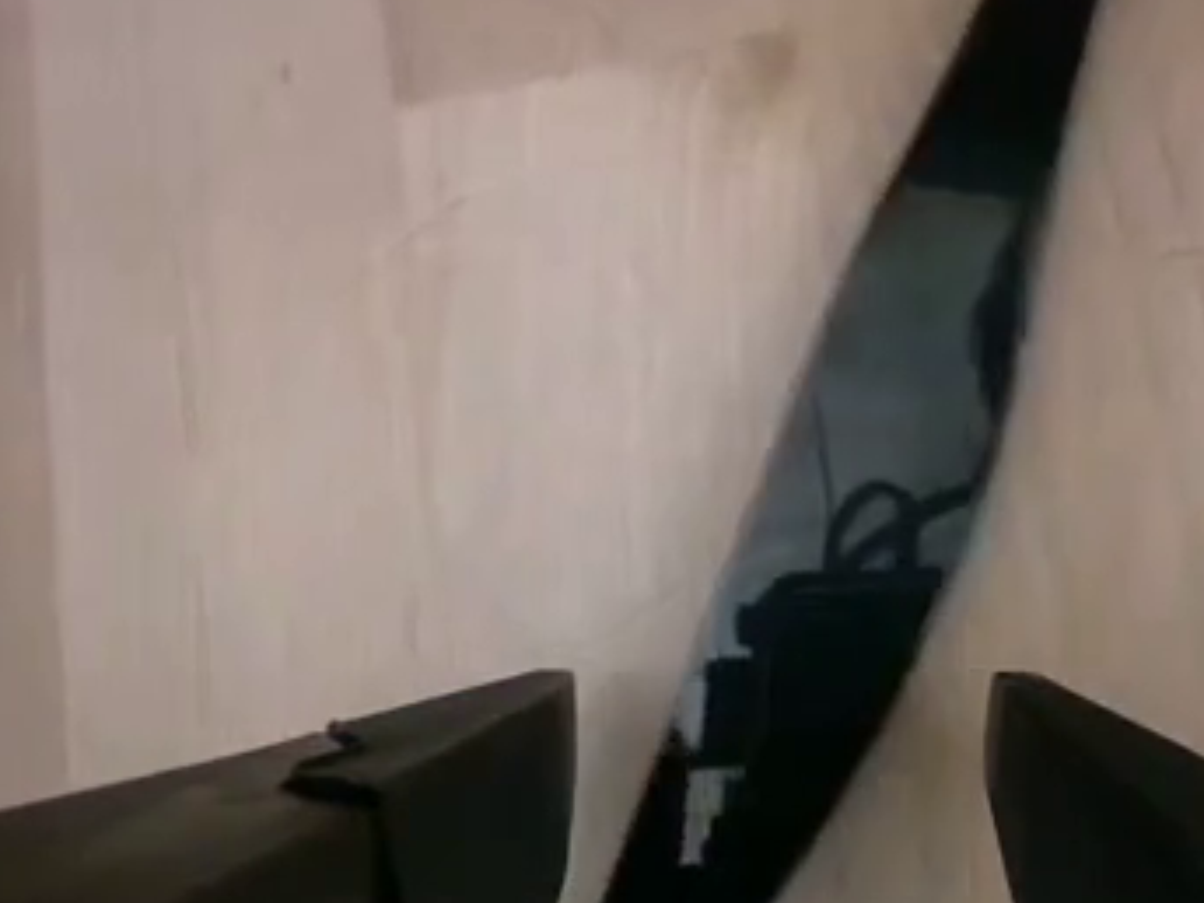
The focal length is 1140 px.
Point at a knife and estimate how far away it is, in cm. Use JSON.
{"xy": [880, 470], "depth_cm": 11.6}
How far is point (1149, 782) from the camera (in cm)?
8.0
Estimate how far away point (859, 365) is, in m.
0.117
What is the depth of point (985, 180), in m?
0.118
